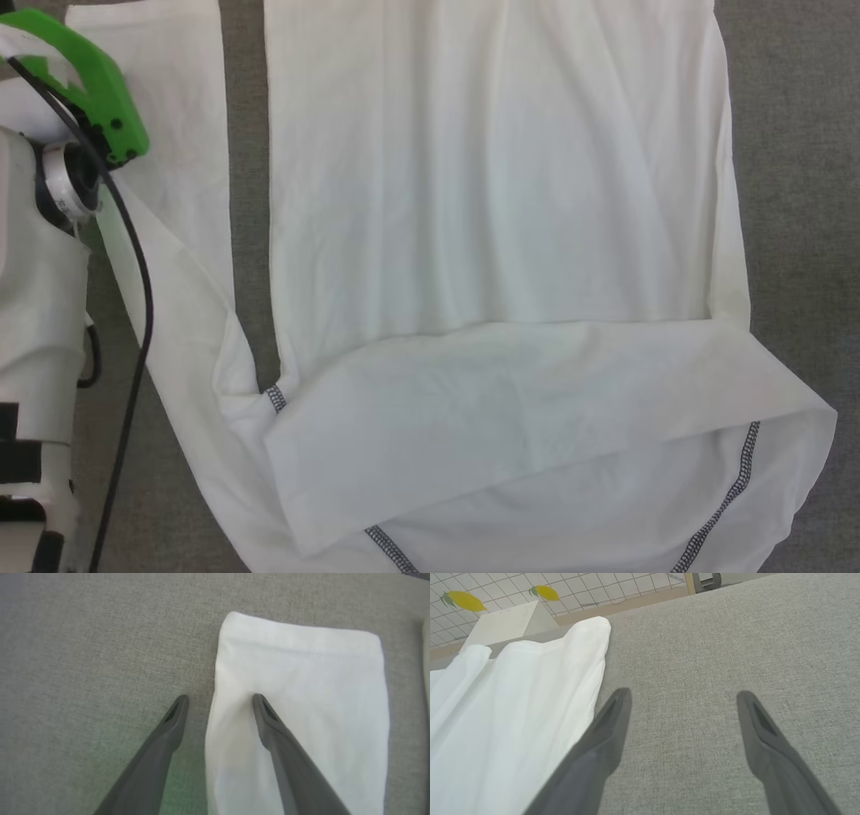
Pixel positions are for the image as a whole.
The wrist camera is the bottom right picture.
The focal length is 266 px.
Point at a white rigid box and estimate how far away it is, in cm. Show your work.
Position in the image: (507, 624)
Endpoints: (470, 633), (548, 614)
Size in pixels = sqrt((548 - 470)^2 + (633 - 614)^2) = 80 px
Actual size ≈ 23.7 cm
Depth = focal length * actual size / size in pixels = 266 * 23.7 / 80 = 78.8 cm
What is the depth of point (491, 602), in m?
0.778
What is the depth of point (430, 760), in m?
0.210
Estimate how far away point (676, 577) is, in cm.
73.7
